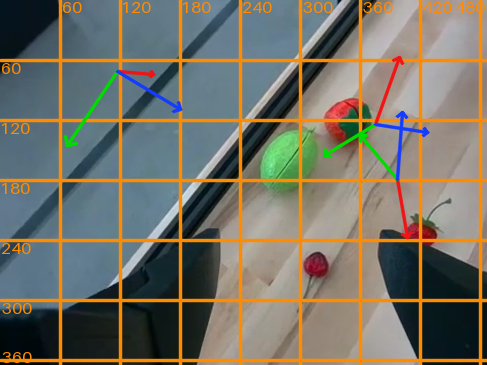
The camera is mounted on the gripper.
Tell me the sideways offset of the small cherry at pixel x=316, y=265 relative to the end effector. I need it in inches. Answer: 1.2 inches to the right
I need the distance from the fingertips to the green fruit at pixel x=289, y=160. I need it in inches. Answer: 8.0 inches
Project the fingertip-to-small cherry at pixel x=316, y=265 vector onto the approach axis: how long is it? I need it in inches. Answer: 6.0 inches
